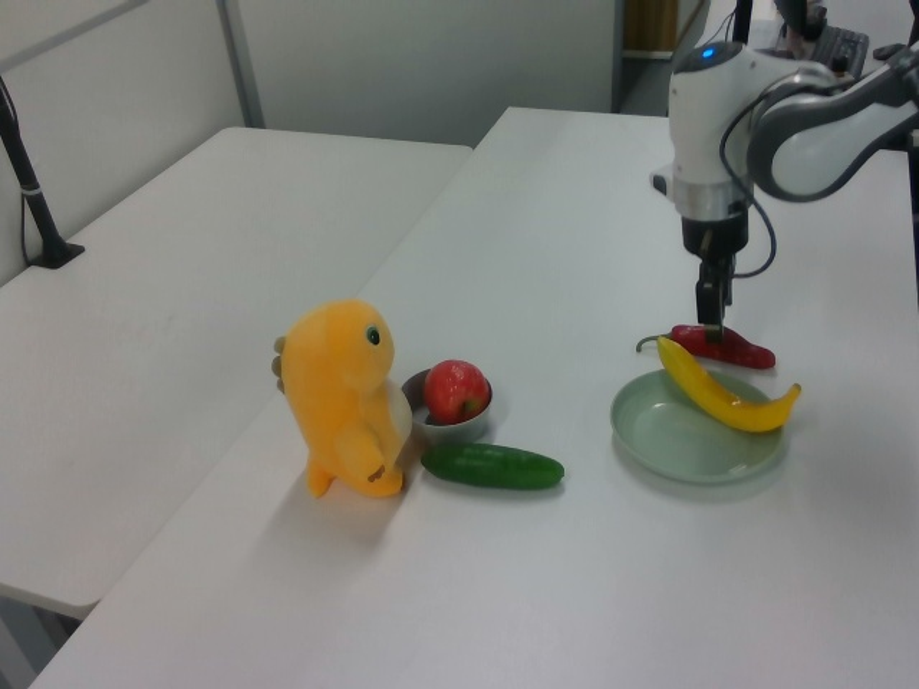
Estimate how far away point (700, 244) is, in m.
1.017
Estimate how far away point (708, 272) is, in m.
1.034
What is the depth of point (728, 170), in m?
0.947
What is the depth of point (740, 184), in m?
0.960
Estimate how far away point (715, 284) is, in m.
1.009
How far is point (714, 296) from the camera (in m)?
1.015
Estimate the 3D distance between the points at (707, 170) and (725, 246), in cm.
10.3
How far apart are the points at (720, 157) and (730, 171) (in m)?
0.021
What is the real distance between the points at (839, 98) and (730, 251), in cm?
23.4
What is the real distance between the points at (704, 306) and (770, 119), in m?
0.250
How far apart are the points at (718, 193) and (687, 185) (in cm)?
3.5
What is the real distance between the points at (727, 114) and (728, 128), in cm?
1.6
